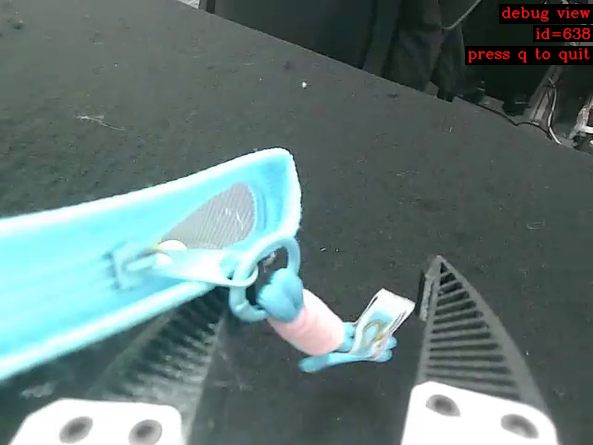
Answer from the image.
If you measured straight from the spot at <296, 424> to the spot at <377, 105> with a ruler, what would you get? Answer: Around 28.1 centimeters
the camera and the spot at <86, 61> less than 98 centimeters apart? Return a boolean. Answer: True
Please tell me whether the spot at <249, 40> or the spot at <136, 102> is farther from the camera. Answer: The spot at <249, 40>
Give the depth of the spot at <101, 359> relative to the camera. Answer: Around 22.3 centimeters
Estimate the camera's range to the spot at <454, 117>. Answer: Around 38.6 centimeters
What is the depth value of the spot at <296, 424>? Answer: Around 22.3 centimeters
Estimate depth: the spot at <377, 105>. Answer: Around 39.1 centimeters
